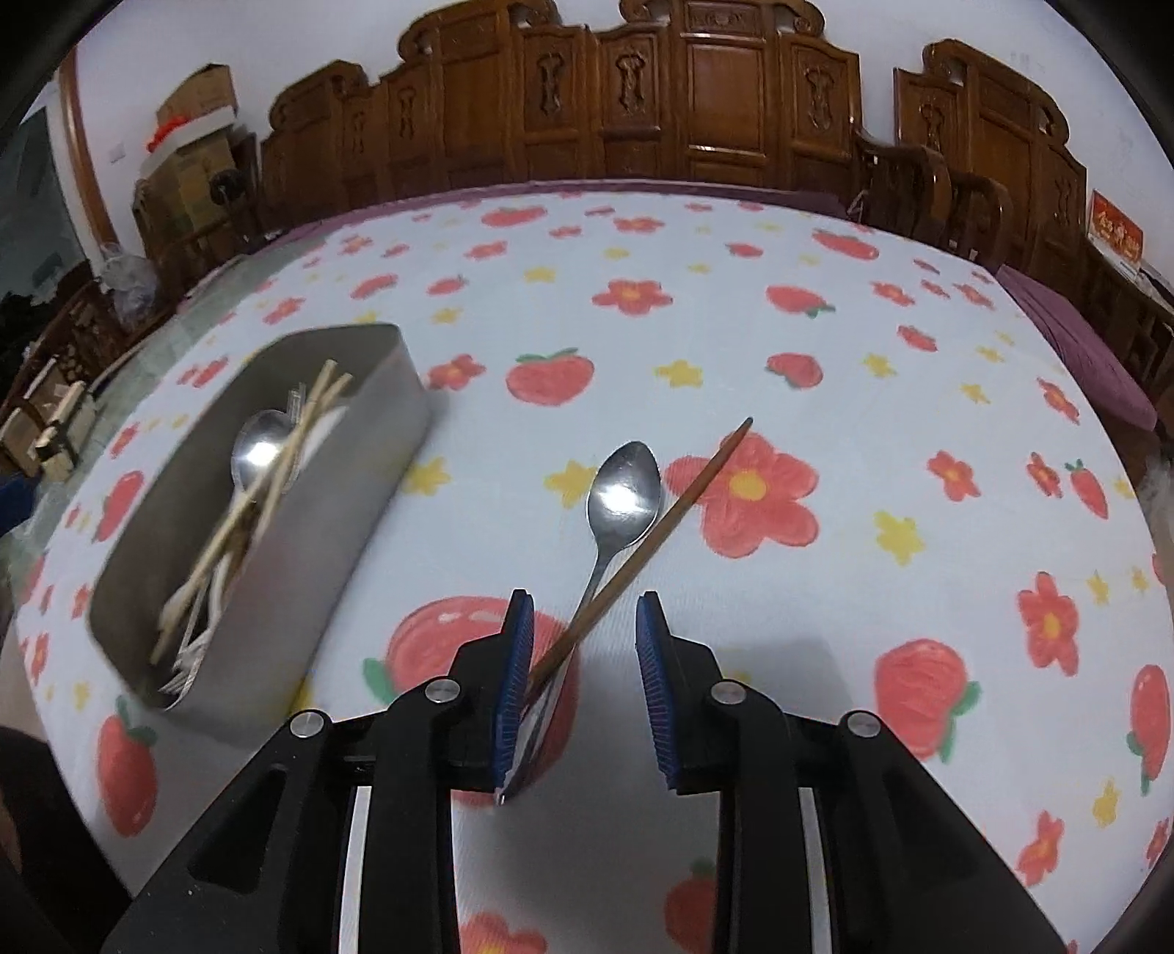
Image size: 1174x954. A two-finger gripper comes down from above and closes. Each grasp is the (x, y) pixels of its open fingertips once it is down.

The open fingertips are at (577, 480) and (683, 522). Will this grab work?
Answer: Yes

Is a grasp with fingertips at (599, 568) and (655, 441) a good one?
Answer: Yes

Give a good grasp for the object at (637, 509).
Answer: [[574, 484], [684, 517]]

